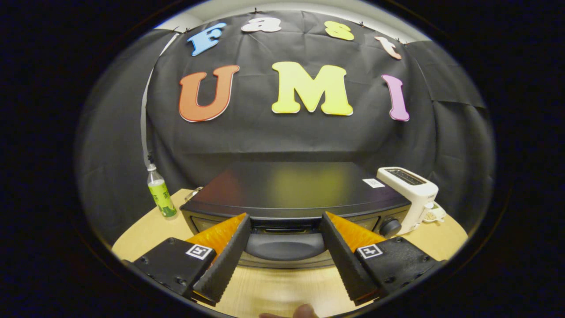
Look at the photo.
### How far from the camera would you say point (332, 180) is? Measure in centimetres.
24.0

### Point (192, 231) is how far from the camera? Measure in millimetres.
150

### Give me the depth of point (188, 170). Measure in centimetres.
53.3

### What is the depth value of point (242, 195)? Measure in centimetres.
18.6

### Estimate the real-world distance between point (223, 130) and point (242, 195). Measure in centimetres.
41.6

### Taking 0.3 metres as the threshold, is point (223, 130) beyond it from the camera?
yes

